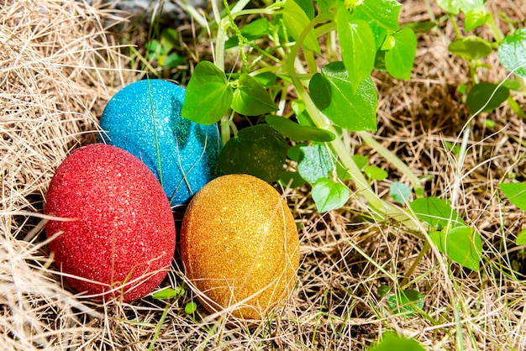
* **true width of the red easter egg at (110, 224):** 4.5 centimeters.
* **the gold easter egg at (239, 245) physical width:** 4.3 centimeters.
* **the green leaf at (355, 47) end-to-end length:** 2.4 centimeters.
* **camera-to-red easter egg at (110, 224) distance:** 29.3 centimeters.
* **camera range to the gold easter egg at (239, 245):** 30.3 centimeters.
* **distance from camera to the vine stem at (339, 144):** 34.3 centimeters.
